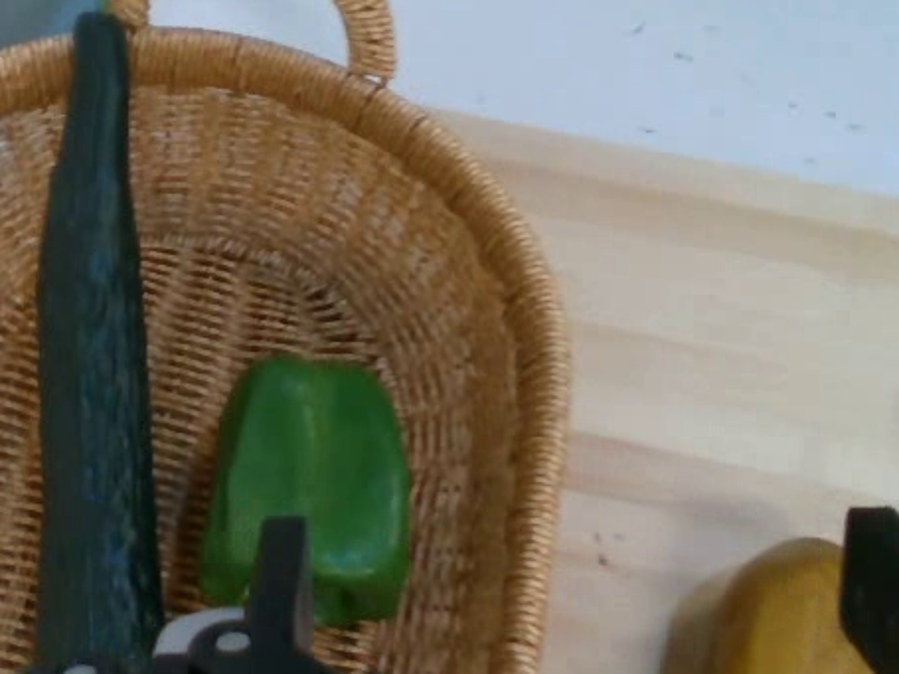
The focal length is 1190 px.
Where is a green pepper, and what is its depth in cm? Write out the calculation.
Pixel: (309, 435)
Edge pixels: (217, 476), (407, 505)
Apparent size = sqrt((407 - 217)**2 + (505 - 476)**2) = 192 px
Real size ~ 5.8 cm
Depth = focal length * real size / apparent size = 1190 * 5.8 / 192 = 35.9 cm
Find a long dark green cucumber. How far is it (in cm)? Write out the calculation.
Pixel: (97, 558)
Edge pixels: (40, 340), (144, 341)
Apparent size = sqrt((144 - 40)**2 + (341 - 340)**2) = 104 px
Real size ~ 3.3 cm
Depth = focal length * real size / apparent size = 1190 * 3.3 / 104 = 37.8 cm
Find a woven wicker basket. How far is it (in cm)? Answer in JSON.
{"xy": [317, 222], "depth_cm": 46.7}
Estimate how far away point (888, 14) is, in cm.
56.9
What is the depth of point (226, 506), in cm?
35.8
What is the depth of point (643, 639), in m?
0.413
